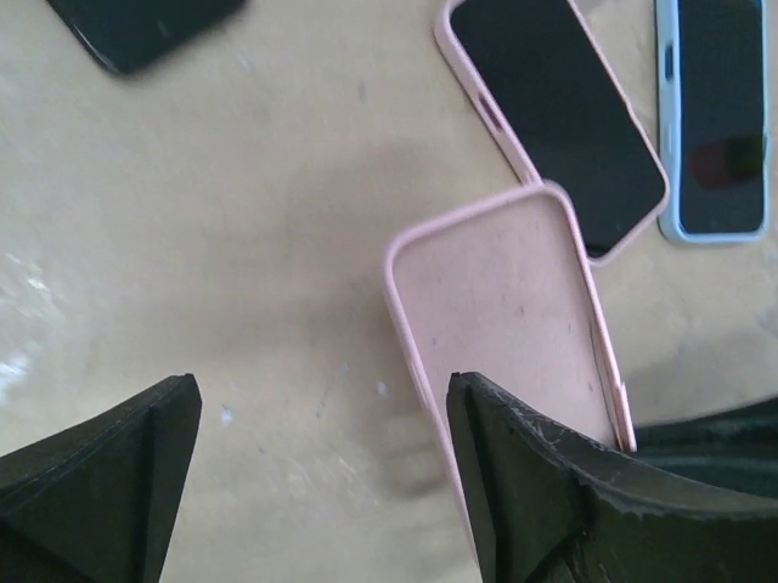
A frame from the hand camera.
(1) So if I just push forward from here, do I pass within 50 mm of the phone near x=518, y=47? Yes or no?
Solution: no
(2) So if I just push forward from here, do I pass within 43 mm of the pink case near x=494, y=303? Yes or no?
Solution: no
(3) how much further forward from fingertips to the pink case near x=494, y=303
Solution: approximately 43 mm
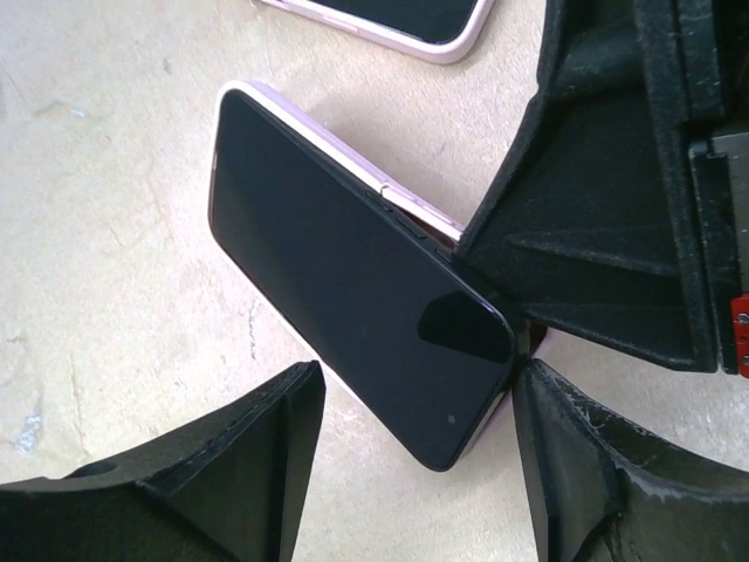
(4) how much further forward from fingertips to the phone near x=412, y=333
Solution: approximately 11 mm
